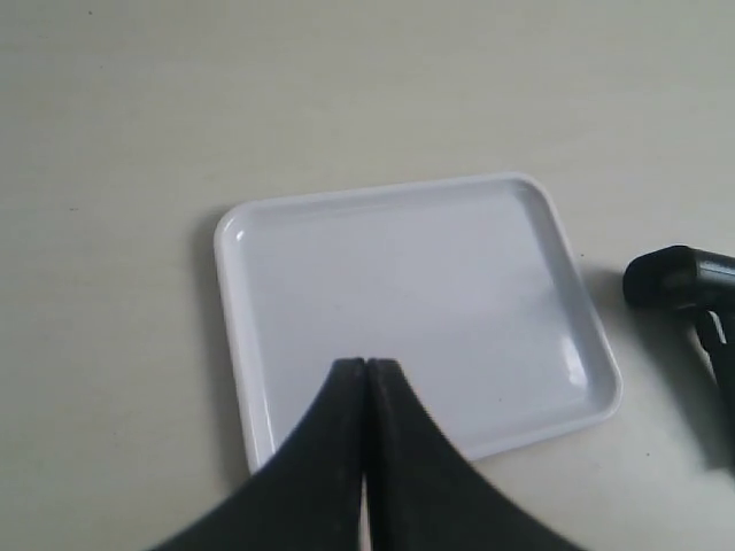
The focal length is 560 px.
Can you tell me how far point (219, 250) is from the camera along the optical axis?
1.192 ft

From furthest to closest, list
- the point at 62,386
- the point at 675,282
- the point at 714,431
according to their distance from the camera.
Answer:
the point at 714,431 → the point at 675,282 → the point at 62,386

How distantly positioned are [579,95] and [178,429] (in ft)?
1.39

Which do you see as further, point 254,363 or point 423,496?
point 254,363

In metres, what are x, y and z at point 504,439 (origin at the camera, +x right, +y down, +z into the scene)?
(0.090, 0.123, 0.369)

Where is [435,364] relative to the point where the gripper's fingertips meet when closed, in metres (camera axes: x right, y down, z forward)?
(0.046, 0.045, 0.259)

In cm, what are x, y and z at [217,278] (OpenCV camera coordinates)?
(-9.6, 1.8, 36.7)

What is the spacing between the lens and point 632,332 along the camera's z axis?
1.396ft

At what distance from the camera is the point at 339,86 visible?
45.1 cm

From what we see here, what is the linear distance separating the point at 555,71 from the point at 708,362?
0.27 metres

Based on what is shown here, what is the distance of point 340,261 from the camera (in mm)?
391

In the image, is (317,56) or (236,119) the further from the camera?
(317,56)

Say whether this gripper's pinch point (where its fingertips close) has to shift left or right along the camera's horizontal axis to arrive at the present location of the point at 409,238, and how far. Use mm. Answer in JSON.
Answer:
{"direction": "right", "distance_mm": 30}

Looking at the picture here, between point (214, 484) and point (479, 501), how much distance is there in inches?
11.44

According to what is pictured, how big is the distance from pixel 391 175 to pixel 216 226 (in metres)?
0.14

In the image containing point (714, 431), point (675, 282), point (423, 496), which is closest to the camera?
point (423, 496)

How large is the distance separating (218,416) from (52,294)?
123 mm

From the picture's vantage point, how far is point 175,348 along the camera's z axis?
0.34 meters

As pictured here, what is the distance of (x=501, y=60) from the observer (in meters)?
0.50

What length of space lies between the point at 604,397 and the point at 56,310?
359 mm

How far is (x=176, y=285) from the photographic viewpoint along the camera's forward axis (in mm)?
360

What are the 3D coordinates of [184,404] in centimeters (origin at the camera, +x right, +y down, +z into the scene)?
(-10.6, 9.1, 33.4)

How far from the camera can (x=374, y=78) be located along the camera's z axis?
0.46 meters

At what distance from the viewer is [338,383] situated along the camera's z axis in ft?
0.33

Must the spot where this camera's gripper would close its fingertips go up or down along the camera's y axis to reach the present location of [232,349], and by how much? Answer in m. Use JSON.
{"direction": "down", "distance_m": 0.028}

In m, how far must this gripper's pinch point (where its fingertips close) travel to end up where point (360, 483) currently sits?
0.04

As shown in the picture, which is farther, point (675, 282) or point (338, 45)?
point (338, 45)
